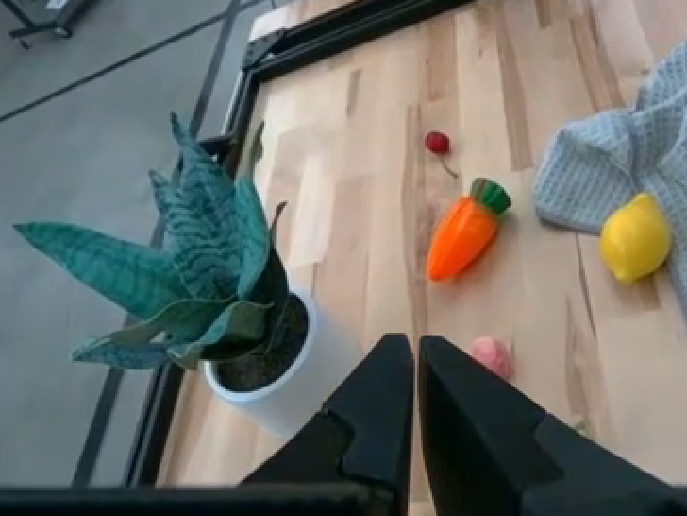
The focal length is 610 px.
**Question:** Could you estimate how far the spot at (x=372, y=441) is from the camera?
**Answer:** Its depth is about 6.7cm.

**Question:** The spot at (x=519, y=150) closer than 30cm to the lens? Reply YES or NO.
**Answer:** NO

**Question:** Estimate depth: the spot at (x=485, y=68).
**Answer:** 61.8cm, roughly.

**Question:** Please give distance of the spot at (x=370, y=397) from the spot at (x=10, y=227).
**Answer:** The distance is about 308.7cm.

**Question:** Tell me the distance from the viewpoint to the spot at (x=10, y=227).
**Answer:** Roughly 277.1cm.

**Question:** What's the distance to the spot at (x=72, y=422) from the camera position?
**Answer:** It's about 186.8cm away.

